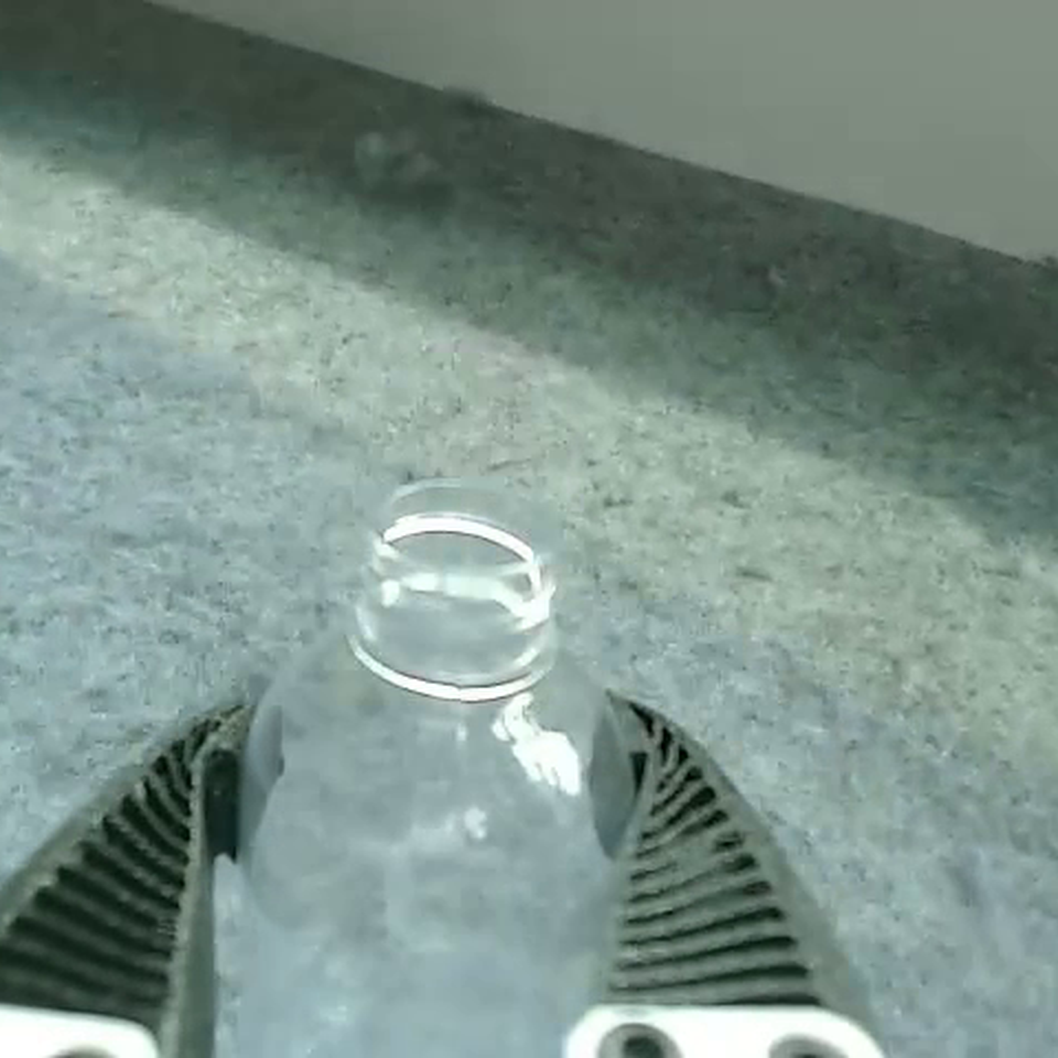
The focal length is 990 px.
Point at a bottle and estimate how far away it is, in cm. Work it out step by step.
Pixel: (437, 794)
Endpoints: (243, 765), (633, 779)
Size in pixels = √((633 − 243)² + (779 − 765)²) = 390 px
Actual size ≈ 4.5 cm
Distance = focal length × actual size / size in pixels = 990 × 4.5 / 390 = 11.4 cm
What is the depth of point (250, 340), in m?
0.321
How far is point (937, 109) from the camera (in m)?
0.366
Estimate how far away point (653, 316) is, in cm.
34.2
